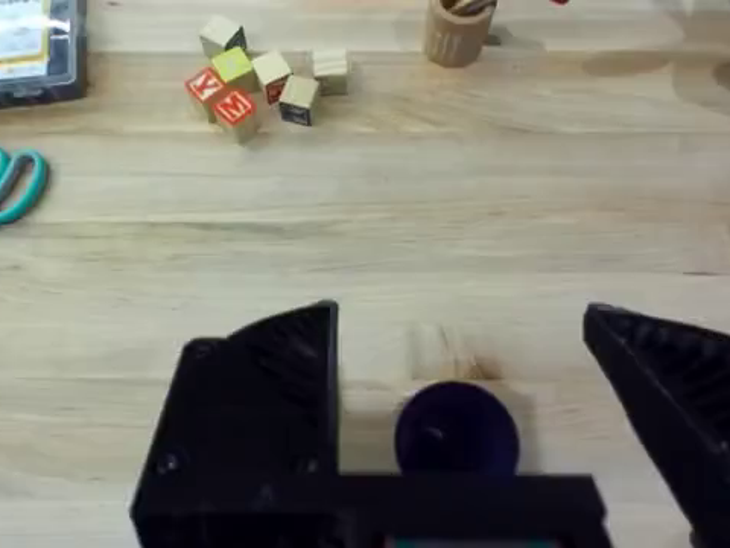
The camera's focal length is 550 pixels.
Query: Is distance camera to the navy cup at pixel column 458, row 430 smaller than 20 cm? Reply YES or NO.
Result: NO
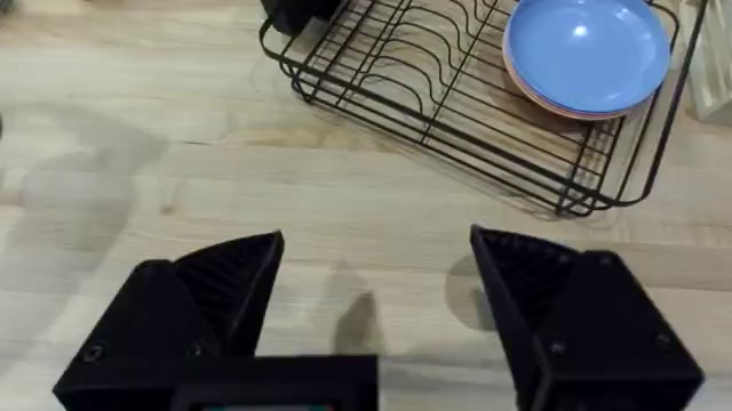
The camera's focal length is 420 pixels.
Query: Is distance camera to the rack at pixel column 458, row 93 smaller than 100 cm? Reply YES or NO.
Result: YES
